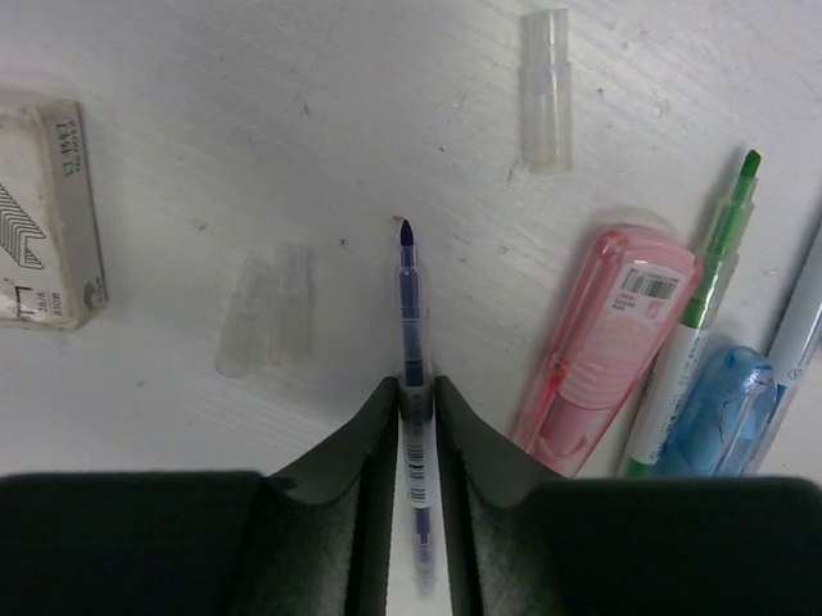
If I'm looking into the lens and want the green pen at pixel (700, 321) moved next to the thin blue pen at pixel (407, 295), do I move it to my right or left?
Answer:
right
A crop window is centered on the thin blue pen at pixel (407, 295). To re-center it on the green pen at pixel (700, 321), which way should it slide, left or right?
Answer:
right
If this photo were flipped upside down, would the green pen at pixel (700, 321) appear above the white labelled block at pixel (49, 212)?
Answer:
yes
